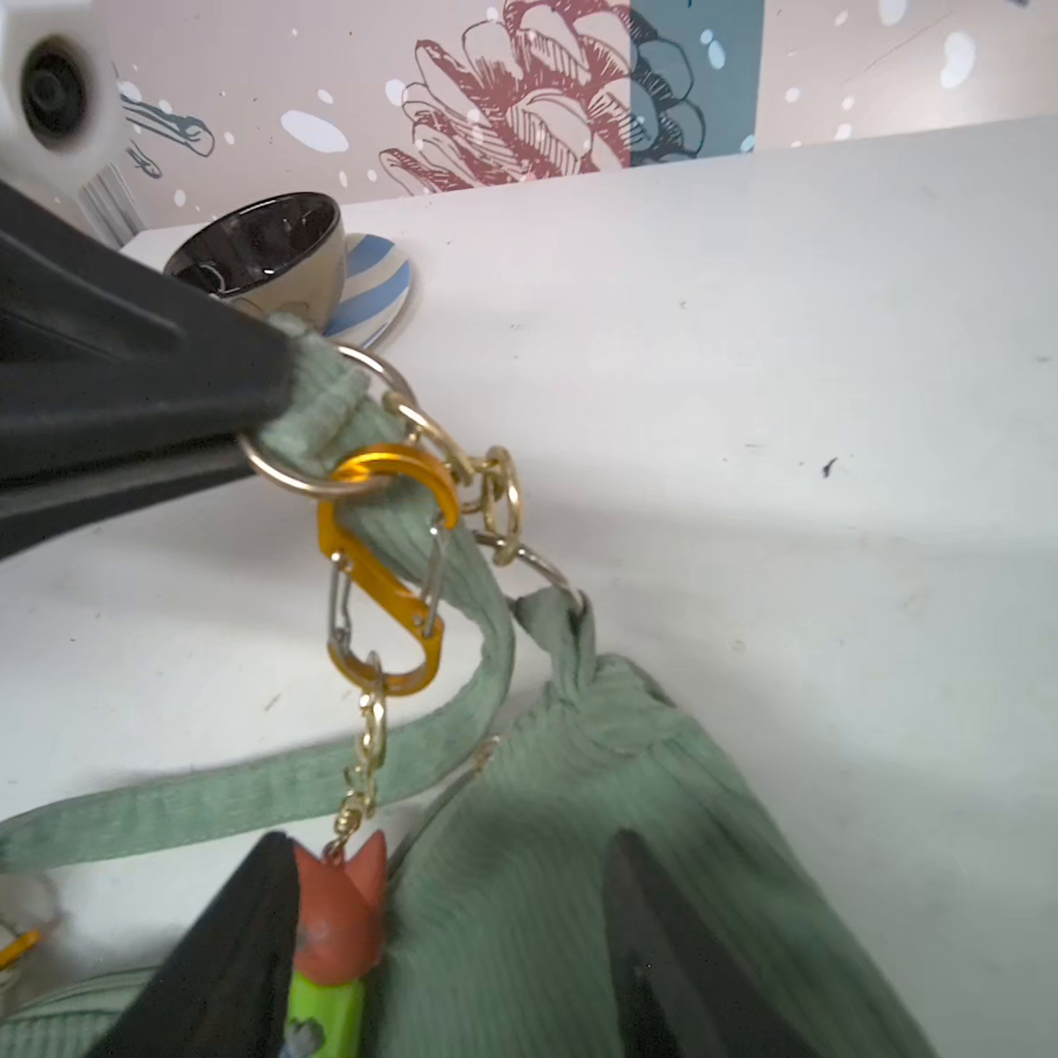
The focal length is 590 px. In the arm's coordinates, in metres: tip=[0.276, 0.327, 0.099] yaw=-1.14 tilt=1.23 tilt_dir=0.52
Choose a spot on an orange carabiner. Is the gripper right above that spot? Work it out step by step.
Orange carabiner: at (383, 460)
Where the gripper would land: (528, 966)
Error right in the image ≈ 0.000 m
Error up in the image ≈ 0.042 m
Image right, in the arm's axes = (cos(yaw), sin(yaw)) = (cos(-1.14), sin(-1.14)) = (0.418, -0.909)
Image up, in the arm's axes = (-sin(yaw), cos(yaw)) = (0.909, 0.418)
Move = error right × image right + error up × image up = 0.000 × (0.418, -0.909) + 0.042 × (0.909, 0.418) = (0.038, 0.018) m
Goal = tip + move = (0.276, 0.327) + (0.038, 0.018) = (0.314, 0.345) m
Length of the move = √(0.038² + 0.018²) = 0.042 m
Lined up (within 0.02 m)? 0.042 ≥ 0.02, so no
